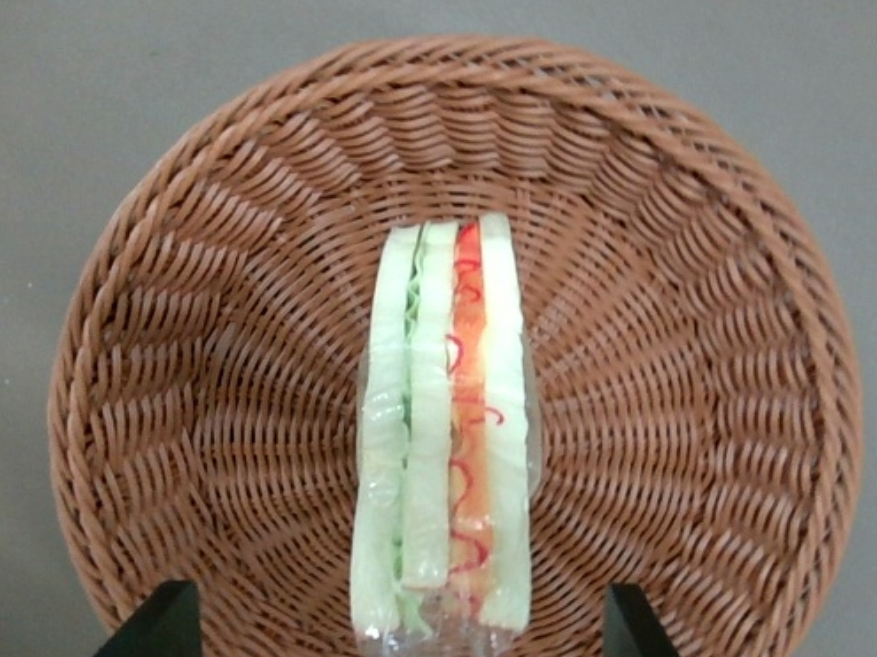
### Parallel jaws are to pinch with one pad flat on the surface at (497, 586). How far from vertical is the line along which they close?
29 degrees

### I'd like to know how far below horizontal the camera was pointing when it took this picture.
85 degrees

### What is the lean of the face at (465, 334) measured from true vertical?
47 degrees

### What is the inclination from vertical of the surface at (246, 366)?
85 degrees

